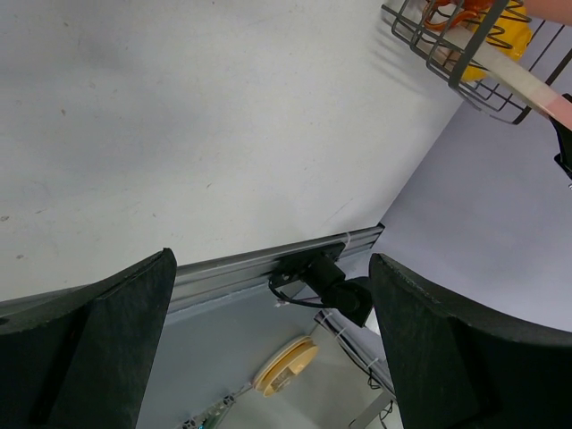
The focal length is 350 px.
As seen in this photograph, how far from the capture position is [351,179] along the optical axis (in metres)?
0.561

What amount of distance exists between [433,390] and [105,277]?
32.0 centimetres

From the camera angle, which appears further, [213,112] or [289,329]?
[289,329]

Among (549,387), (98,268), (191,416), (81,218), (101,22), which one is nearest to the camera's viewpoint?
(549,387)

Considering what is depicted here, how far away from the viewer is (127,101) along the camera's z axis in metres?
0.238

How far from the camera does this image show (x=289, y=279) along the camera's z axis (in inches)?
24.23

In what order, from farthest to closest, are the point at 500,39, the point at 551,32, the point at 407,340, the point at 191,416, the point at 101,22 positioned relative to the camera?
the point at 191,416
the point at 551,32
the point at 500,39
the point at 101,22
the point at 407,340

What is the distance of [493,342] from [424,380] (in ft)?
0.121

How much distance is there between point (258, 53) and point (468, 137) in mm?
598

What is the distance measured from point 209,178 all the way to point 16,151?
157 mm

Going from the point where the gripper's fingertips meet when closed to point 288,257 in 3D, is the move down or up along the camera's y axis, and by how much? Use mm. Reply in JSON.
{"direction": "down", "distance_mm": 50}

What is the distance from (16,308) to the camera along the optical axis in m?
0.284

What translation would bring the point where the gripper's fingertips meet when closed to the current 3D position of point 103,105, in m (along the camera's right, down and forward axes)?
(-0.114, -0.091, 0.080)

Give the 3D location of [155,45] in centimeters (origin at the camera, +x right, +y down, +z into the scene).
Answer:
(-8.5, -11.2, 22.6)

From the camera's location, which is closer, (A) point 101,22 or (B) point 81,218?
(A) point 101,22

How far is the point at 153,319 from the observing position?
0.409 feet

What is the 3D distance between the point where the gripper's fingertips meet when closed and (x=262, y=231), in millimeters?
328

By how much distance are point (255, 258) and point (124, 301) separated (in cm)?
40.6

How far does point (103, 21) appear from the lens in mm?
198

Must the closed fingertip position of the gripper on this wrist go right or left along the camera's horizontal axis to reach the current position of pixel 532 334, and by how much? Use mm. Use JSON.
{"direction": "right", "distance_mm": 51}

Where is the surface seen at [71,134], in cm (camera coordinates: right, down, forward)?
(-13.9, -5.4, 22.6)

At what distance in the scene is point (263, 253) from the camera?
519 millimetres

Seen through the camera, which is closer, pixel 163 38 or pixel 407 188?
pixel 163 38

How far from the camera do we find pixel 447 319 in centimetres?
7.8

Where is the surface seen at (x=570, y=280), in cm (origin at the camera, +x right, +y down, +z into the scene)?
(52.5, 11.6, 63.5)

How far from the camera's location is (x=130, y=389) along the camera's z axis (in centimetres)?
10.8

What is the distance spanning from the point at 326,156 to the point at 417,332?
387mm
